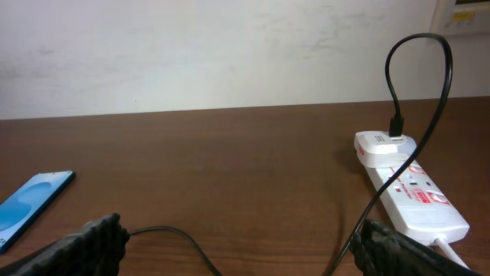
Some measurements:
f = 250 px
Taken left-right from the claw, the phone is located 32.3 cm to the left.
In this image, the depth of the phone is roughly 36.0 cm.
